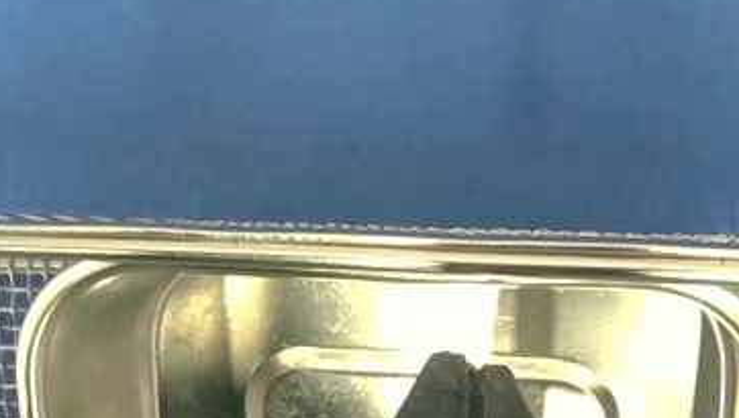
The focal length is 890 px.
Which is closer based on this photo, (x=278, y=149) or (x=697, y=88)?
(x=697, y=88)

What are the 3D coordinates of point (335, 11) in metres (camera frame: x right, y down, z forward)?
(-0.007, -0.047, 0.217)

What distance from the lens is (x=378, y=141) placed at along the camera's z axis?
8.55 inches

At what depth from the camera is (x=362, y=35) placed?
21.5cm

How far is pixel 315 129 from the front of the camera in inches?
8.71

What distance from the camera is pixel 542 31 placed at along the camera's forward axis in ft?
0.669

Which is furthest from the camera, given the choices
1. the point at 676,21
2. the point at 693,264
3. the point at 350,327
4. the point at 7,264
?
the point at 7,264

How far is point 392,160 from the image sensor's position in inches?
8.53

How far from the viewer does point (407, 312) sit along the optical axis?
0.215 meters

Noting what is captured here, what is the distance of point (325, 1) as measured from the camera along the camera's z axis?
217 millimetres

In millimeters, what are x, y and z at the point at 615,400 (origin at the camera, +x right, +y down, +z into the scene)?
(59, 46, 204)

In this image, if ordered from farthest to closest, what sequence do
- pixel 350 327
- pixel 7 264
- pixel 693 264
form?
pixel 7 264, pixel 350 327, pixel 693 264

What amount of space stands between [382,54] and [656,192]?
0.238 ft

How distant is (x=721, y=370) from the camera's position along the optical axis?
0.634 ft

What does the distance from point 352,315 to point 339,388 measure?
0.064ft

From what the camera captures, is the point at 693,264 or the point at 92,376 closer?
the point at 693,264

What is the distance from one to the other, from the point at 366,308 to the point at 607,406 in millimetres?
63

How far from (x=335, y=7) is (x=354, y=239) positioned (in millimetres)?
84

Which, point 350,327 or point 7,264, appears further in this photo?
point 7,264

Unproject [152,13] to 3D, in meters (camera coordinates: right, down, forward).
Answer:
(-0.052, -0.048, 0.229)

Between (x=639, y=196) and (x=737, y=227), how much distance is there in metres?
0.024

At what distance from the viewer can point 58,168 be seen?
24.1cm
